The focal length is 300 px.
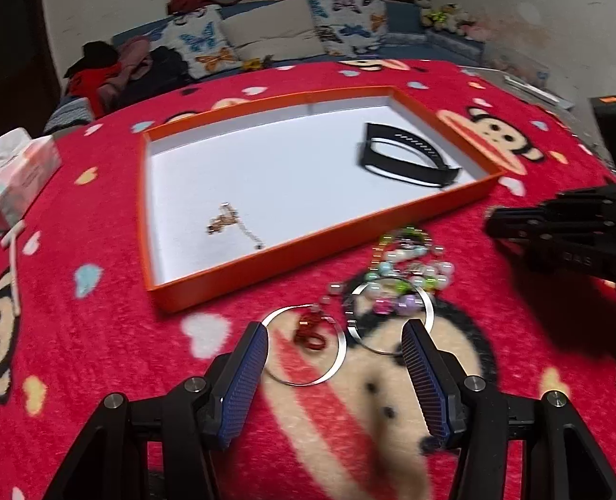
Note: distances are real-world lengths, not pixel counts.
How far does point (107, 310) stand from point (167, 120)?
26.5 cm

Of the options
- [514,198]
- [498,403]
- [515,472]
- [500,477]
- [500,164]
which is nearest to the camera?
[500,477]

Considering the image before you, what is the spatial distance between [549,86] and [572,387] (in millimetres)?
2125

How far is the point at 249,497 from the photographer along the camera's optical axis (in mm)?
108

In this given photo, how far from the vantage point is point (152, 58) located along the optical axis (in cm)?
108.1

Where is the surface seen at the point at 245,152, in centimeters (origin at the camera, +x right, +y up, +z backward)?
(-6.1, 9.2, -26.8)

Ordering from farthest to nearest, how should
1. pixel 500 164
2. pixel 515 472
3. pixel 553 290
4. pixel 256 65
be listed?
pixel 256 65
pixel 500 164
pixel 553 290
pixel 515 472

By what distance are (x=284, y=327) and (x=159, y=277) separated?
0.09 meters

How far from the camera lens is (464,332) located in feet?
0.53

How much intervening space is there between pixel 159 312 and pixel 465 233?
0.23 m

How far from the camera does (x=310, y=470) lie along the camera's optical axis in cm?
11.8

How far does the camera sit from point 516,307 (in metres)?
0.17

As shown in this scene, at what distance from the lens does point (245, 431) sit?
13.1 cm

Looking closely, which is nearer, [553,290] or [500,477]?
[500,477]

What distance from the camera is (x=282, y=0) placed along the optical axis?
51.67 inches

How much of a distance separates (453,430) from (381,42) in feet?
7.26

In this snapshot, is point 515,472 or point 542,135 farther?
point 542,135

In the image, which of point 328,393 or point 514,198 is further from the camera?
point 514,198

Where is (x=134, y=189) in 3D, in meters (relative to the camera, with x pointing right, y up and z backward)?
(-0.168, 0.058, -0.246)

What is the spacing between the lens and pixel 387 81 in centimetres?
40.5

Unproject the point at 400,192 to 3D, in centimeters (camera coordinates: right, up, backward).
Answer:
(7.8, 4.9, -24.0)

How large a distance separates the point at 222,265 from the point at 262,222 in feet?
0.22

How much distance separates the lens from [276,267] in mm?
180
